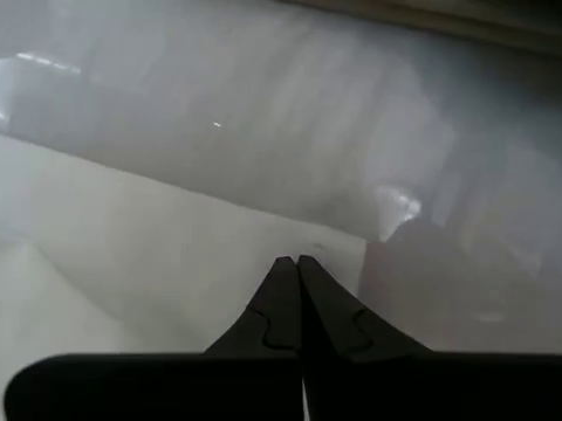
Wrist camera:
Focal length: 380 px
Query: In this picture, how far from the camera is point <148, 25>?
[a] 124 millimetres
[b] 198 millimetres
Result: [a] 124 millimetres
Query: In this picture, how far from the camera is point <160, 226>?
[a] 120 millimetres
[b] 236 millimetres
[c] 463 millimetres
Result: [a] 120 millimetres
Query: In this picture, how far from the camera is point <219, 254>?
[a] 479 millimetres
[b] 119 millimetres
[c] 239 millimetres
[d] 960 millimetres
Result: [b] 119 millimetres
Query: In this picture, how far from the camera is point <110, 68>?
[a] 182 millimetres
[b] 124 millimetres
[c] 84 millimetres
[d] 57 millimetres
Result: [b] 124 millimetres
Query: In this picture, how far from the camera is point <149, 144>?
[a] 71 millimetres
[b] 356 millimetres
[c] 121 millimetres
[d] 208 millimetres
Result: [c] 121 millimetres
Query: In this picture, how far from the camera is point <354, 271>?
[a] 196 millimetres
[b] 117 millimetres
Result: [b] 117 millimetres
